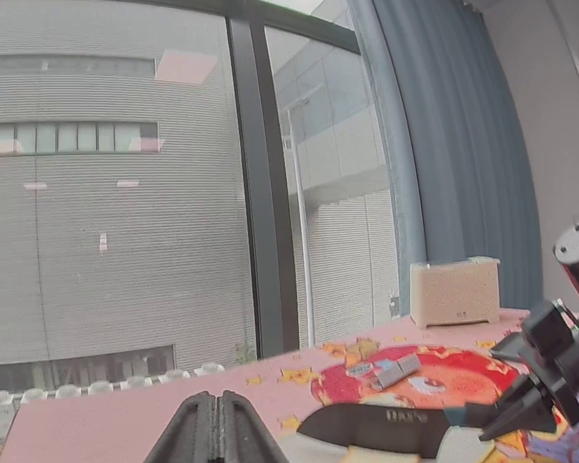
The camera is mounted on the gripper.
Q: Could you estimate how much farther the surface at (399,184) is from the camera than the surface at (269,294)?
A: 9.0 inches.
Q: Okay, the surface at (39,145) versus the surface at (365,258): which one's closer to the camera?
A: The surface at (39,145).
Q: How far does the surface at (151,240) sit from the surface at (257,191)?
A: 16.7 inches.
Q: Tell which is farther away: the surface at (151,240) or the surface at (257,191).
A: The surface at (257,191).
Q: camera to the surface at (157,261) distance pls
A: 39.9 inches.
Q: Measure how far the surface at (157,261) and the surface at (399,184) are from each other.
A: 40.4 inches.
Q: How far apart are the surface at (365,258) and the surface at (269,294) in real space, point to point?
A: 23.1 inches.
